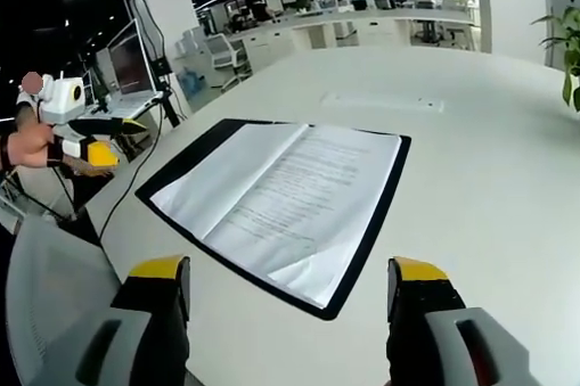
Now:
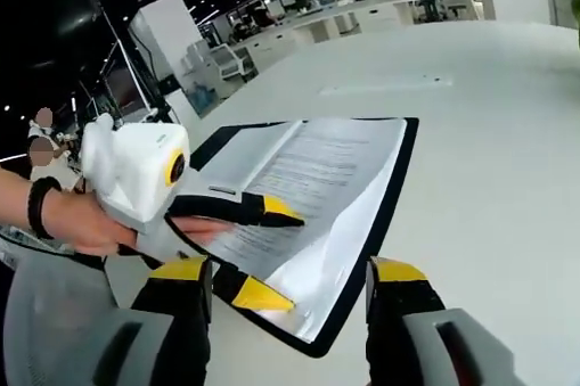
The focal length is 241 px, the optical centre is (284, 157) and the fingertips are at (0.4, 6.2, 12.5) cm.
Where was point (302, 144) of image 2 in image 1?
[309, 145]
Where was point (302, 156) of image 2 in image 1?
[310, 156]
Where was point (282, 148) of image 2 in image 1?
[290, 147]
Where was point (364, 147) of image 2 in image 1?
[364, 155]
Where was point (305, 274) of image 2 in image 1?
[315, 259]
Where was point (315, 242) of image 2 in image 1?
[327, 229]
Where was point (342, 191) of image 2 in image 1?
[346, 189]
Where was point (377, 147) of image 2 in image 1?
[376, 157]
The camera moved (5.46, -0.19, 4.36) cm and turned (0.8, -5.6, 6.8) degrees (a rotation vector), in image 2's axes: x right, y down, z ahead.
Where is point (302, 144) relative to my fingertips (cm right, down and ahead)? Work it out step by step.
In image 1: (309, 145)
Lens distortion: small
With the camera's turn undone = (309, 145) rotated by (-0.8, 5.6, -6.8) degrees = (332, 144)
Parallax in x = 332 - 302 = 30 px
Pixels from centre = 332 - 284 = 48 px
Depth = (focal length * move right - pixels from centre * move ahead) / parallax = (241 * 5.46 - 48 * 4.36) / 30 = (1315.86 - 209.28) / 30 = 1106.58 / 30 = 36.9 cm
Right of the camera = (x - centre x) * depth / focal length = (302 - 284) * 36.9 / 241 = 2.8 cm
Down from the camera = (y - centre y) * depth / focal length = (144 - 157) * 36.9 / 241 = -2.0 cm
Offset = (right, down, depth) - fingertips = (2.8, -2.0, 36.9) - (0.4, 6.2, 12.5) = (2.4, -8.2, 24.4) cm
Would the fingertips close on that exact spot? no
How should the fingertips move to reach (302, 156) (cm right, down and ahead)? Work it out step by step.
In image 1: (310, 156)
Lens distortion: small
With the camera's turn undone = (310, 156) rotated by (-0.8, 5.6, -6.8) degrees = (334, 155)
Parallax in x = 334 - 302 = 32 px
Pixels from centre = 334 - 284 = 50 px
Depth = (focal length * move right - pixels from centre * move ahead) / parallax = (241 * 5.46 - 50 * 4.36) / 32 = (1315.86 - 218) / 32 = 1097.86 / 32 = 34.3 cm
Right of the camera = (x - centre x) * depth / focal length = (302 - 284) * 34.3 / 241 = 2.6 cm
Down from the camera = (y - centre y) * depth / focal length = (156 - 157) * 34.3 / 241 = -0.1 cm
Offset = (right, down, depth) - fingertips = (2.6, -0.1, 34.3) - (0.4, 6.2, 12.5) = (2.2, -6.3, 21.8) cm
Would the fingertips close on that exact spot? no
